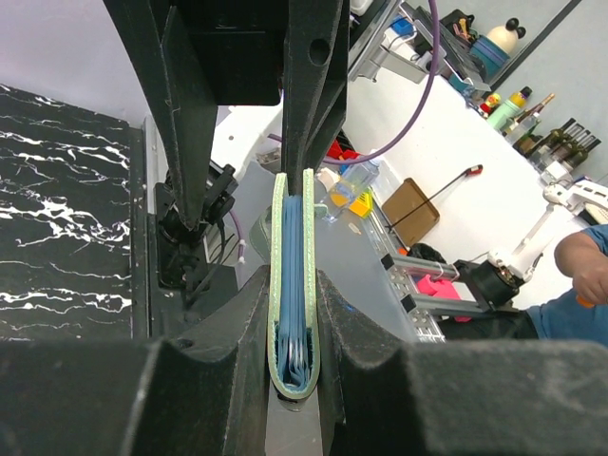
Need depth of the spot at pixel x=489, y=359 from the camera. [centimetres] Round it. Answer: 3 centimetres
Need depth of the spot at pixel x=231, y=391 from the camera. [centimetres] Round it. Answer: 5 centimetres
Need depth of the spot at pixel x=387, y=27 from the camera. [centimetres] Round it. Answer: 66 centimetres
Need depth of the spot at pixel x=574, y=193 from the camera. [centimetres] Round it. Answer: 83 centimetres
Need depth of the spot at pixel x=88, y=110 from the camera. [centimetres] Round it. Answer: 63 centimetres
